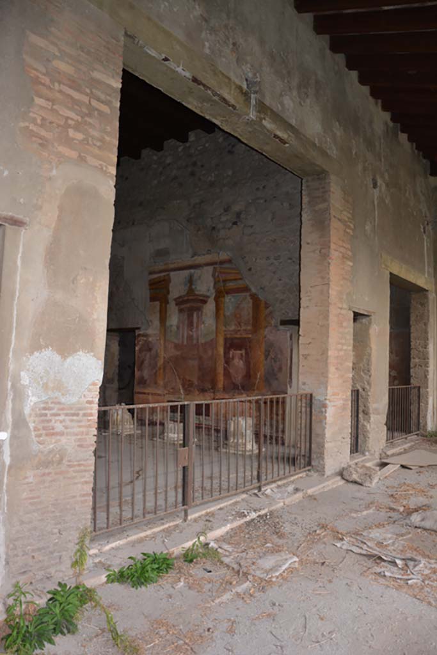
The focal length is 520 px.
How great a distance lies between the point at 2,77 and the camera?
11.1 feet

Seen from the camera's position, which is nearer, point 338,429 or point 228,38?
point 228,38

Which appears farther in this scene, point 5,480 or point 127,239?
point 127,239

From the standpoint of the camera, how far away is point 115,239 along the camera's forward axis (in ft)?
42.3

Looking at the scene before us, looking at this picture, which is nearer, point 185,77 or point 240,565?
point 240,565

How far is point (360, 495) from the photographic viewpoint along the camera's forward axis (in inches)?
258

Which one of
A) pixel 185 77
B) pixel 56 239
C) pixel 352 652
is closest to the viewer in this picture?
pixel 352 652

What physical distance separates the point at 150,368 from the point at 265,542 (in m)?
7.42

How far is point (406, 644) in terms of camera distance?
10.4ft

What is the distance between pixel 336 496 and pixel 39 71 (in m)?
5.56

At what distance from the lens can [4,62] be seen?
3.41 metres

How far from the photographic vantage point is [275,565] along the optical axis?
4227 millimetres

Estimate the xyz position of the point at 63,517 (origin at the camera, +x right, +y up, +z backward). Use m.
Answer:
(-1.12, -1.37, -3.72)

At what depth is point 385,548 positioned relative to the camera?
15.3ft

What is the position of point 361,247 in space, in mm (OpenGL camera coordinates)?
(2287, 1277, -8258)

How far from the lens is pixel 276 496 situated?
6035 millimetres

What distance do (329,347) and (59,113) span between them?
15.8 ft

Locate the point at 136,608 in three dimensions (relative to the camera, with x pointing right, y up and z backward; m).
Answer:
(-0.55, -1.89, -3.46)

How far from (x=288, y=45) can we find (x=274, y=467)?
219 inches

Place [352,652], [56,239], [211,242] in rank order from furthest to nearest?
[211,242]
[56,239]
[352,652]

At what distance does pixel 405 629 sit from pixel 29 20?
15.7ft

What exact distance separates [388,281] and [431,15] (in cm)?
411
